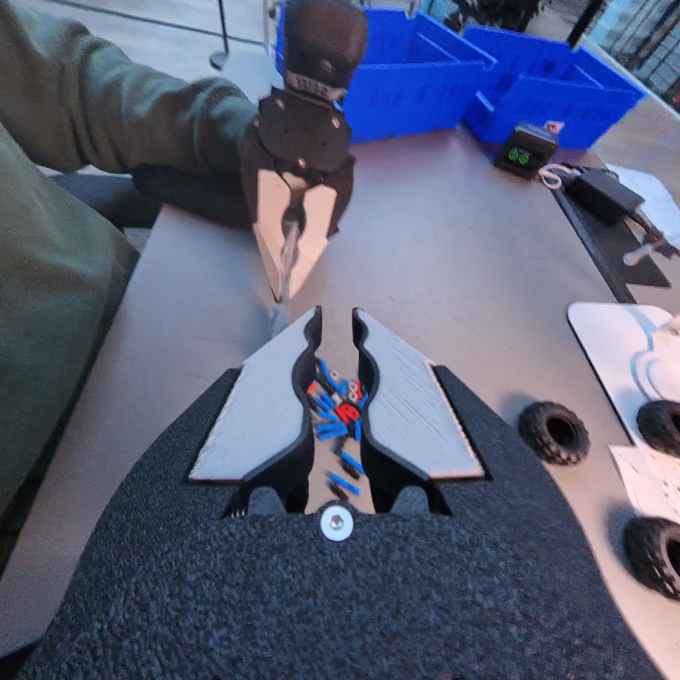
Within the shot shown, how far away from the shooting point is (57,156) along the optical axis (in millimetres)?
319

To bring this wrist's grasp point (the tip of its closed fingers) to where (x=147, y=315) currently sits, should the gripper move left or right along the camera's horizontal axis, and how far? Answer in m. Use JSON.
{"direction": "left", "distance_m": 0.175}

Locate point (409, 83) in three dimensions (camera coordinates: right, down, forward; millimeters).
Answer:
(99, -368, 409)

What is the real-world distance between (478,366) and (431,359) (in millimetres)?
50

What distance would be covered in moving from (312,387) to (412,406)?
175mm

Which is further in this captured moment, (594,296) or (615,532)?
(594,296)

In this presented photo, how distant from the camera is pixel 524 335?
0.320 meters

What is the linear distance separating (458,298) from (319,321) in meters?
0.252

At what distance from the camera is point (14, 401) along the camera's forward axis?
182 mm

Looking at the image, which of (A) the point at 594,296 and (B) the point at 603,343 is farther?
(A) the point at 594,296

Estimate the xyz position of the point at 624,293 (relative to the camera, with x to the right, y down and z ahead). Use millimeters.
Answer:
(382, -63, 384)

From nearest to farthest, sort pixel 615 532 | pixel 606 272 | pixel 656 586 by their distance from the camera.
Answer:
pixel 656 586 < pixel 615 532 < pixel 606 272

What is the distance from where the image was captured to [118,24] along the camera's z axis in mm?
2020

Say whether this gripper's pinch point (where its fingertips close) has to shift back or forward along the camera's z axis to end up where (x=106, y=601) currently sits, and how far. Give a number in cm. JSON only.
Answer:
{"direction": "back", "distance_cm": 10.7}

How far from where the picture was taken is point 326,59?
0.160 metres

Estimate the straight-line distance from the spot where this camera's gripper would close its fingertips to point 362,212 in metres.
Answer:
0.276

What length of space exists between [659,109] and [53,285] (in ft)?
17.196

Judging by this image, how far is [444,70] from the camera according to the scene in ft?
1.377

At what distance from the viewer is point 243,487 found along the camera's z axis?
0.062m

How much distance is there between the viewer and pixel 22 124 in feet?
0.928

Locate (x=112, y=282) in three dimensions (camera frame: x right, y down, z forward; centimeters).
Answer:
(-21.1, -5.3, 26.4)

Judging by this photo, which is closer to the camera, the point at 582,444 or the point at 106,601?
the point at 106,601

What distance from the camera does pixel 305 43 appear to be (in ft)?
0.488

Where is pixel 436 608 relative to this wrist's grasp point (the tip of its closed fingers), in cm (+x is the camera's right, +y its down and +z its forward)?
(1.4, 5.4, -11.1)

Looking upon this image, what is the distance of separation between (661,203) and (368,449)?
64.13 inches

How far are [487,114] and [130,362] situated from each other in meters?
0.657

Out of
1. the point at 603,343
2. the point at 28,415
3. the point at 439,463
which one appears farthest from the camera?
the point at 603,343
